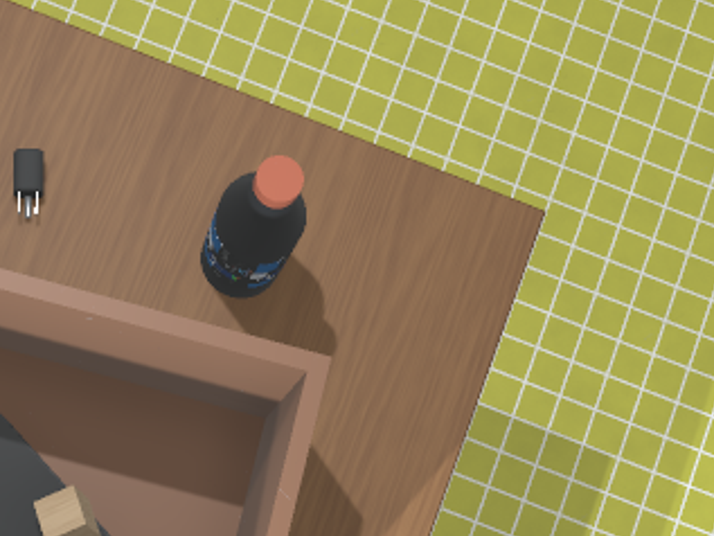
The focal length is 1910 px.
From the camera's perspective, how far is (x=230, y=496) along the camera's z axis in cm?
138.1

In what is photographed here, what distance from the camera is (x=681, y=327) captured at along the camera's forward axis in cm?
212.0

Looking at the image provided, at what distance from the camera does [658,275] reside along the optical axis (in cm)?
212.9

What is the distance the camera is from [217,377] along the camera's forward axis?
1282 millimetres

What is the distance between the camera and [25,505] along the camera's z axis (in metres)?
1.347

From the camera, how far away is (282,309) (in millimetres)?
1420
